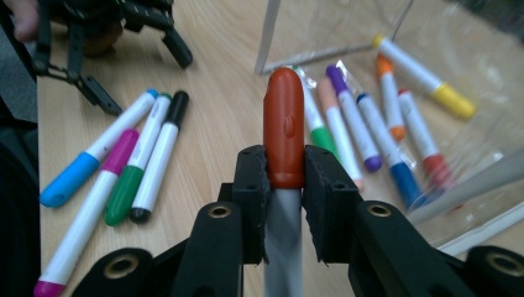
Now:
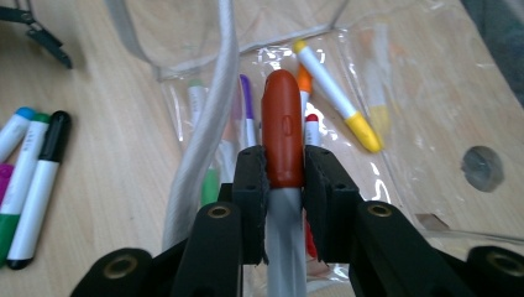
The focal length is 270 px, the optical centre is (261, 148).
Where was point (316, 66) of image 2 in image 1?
[395, 52]
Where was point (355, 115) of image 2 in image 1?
[443, 86]
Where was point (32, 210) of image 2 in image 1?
[156, 165]
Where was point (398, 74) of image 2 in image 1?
[461, 67]
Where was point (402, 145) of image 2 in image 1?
[492, 115]
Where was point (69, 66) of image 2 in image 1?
[183, 67]
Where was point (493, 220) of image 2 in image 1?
out of view
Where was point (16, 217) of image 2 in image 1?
[142, 171]
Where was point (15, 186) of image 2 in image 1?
[143, 143]
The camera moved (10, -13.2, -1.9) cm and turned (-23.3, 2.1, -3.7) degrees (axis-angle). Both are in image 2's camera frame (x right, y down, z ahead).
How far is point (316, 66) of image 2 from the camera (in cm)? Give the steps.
Match in image 1: (395, 52)
Lens distortion: small
With the camera's turn undone = (395, 52) rotated by (23.3, -2.1, 3.7) degrees = (428, -86)
Parallax in y = -86 - 66 = -152 px
Pixels from centre = -86 - 148 = -234 px
Depth = (focal length * move down - pixels from centre * move ahead) / parallax = (270 * (-13.2) - (-234) * (-1.9)) / (-152) = (-3564 - 444.6) / (-152) = -4008.6 / (-152) = 26.4 cm
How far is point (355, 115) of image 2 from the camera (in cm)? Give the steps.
Match in image 1: (443, 86)
Lens distortion: small
With the camera's turn undone = (443, 86) rotated by (23.3, -2.1, 3.7) degrees = (470, -31)
Parallax in y = -31 - 115 = -146 px
Pixels from centre = -31 - 148 = -179 px
Depth = (focal length * move down - pixels from centre * move ahead) / parallax = (270 * (-13.2) - (-179) * (-1.9)) / (-146) = (-3564 - 340.1) / (-146) = -3904.1 / (-146) = 26.7 cm
